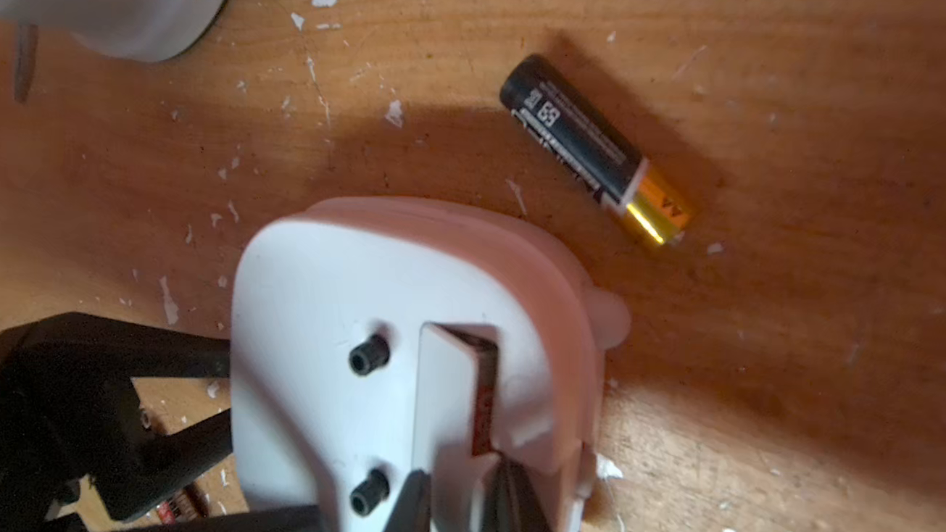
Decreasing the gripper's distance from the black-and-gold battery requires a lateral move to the right.
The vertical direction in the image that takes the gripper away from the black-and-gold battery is down.
